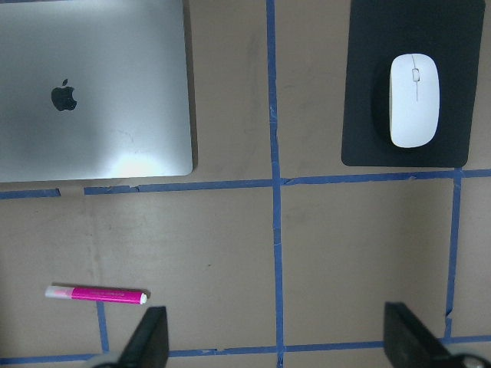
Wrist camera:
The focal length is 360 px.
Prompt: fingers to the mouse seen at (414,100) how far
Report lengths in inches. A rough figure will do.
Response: 14in.

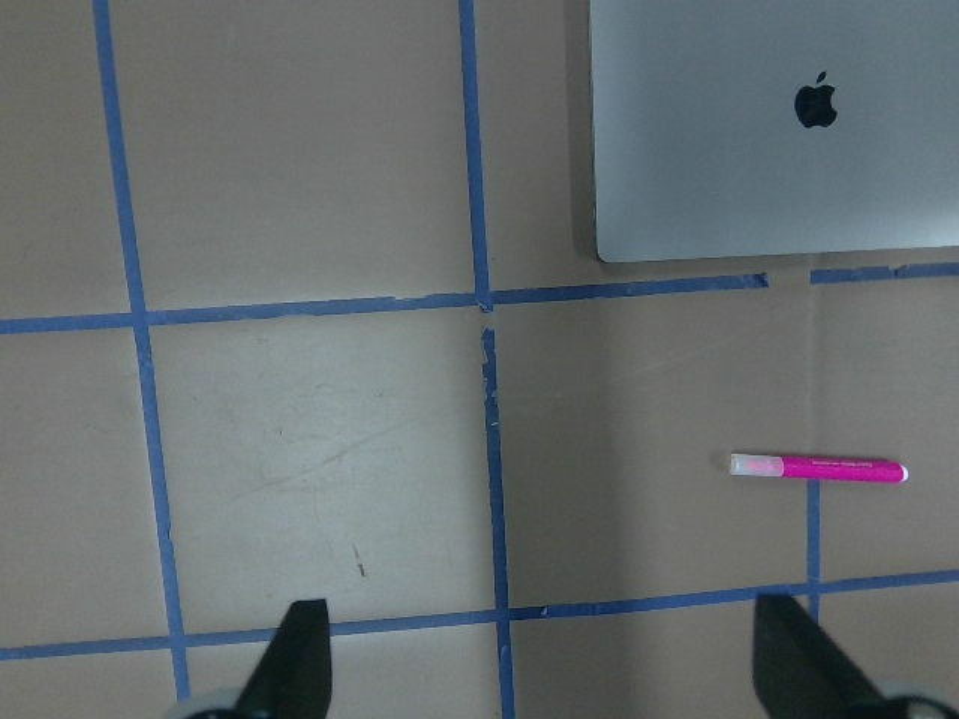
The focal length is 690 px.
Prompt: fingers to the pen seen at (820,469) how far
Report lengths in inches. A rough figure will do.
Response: 17in.

